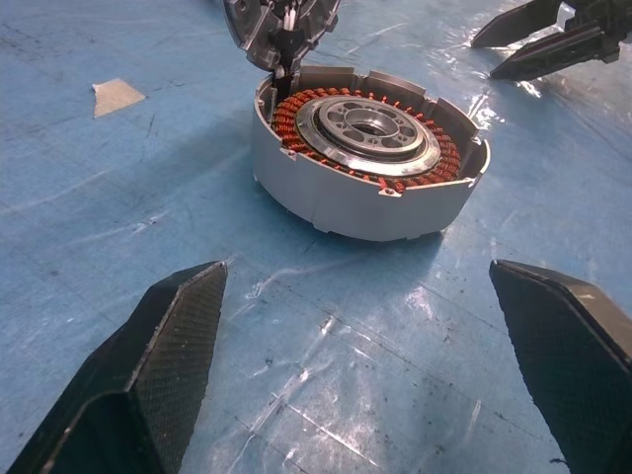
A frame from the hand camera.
Tell me the distance from the viewpoint to pixel (318, 269). A rough figure will do. Say it as you would aloud.

fourteen centimetres

Measure how far pixel (36, 351) and pixel (318, 326) are from each other. A rough figure will do. Say it as you would aloud.

eight centimetres

So how far is pixel (248, 454) from pixel (503, 18)? A rough figure will do. Say it as you would aloud.

thirty-nine centimetres

Which one's further back, pixel (248, 454) or pixel (318, 326)?

pixel (318, 326)

camera to pixel (330, 172) distance pls
A rough figure will do. Say it as you would aloud.

twelve centimetres

What's the camera's distance to pixel (230, 436)? A rough figure will do. Say it as you would aloud.

nine centimetres

what is distance of pixel (503, 18) to the camera
A rough figure will do. Say it as you would aloud.

thirty-four centimetres

